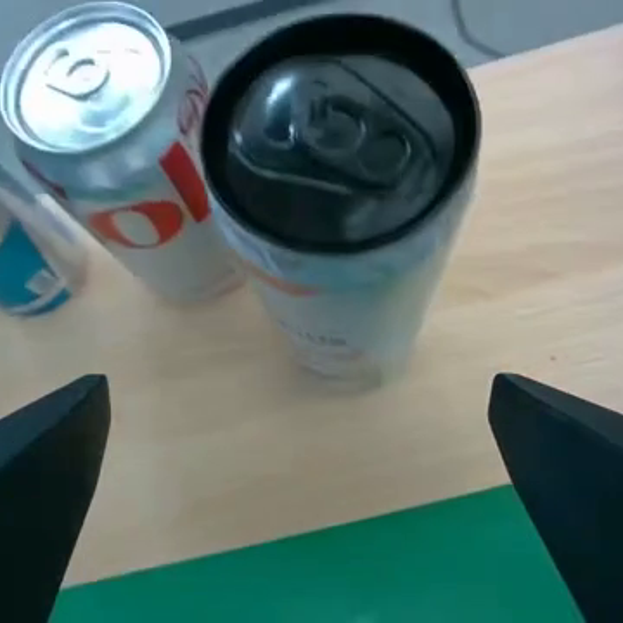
**Question:** From where this photo was taken, how far away is the dark-topped tall can?
(1) 11.2 cm
(2) 6.5 cm
**Answer:** 1

**Question:** From where this photo was taken, how far away is the red-and-silver neighbour?
(1) 15.8 cm
(2) 26.7 cm
(3) 45.1 cm
**Answer:** 1

**Question:** In the left-right direction, how far is the red-and-silver neighbour from the fingers?
(1) right: 5.1 cm
(2) left: 5.1 cm
**Answer:** 2

**Question:** how much do we shift the wrist sideways to center the fingers on the dark-topped tall can
In centimeters, please.
**Answer:** Right: 0.6 cm.

